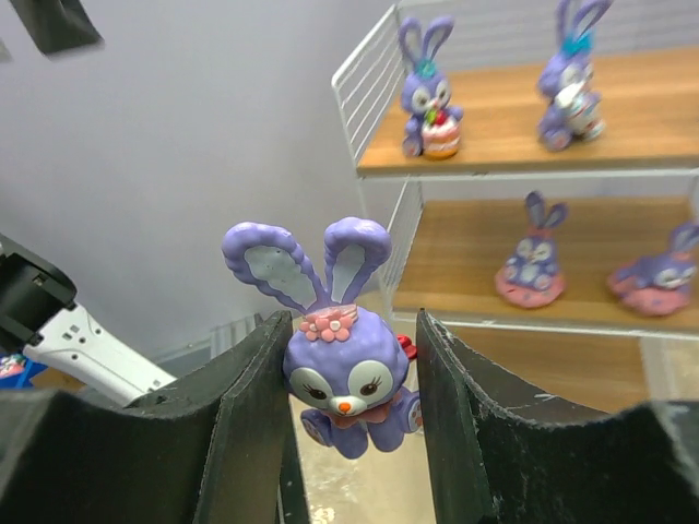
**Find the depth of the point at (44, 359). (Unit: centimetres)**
42.6 cm

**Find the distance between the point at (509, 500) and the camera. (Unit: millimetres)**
63 mm

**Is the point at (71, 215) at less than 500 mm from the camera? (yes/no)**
No

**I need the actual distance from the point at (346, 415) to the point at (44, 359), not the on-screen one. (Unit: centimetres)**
44.2 cm

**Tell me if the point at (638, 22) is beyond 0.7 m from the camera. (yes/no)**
No

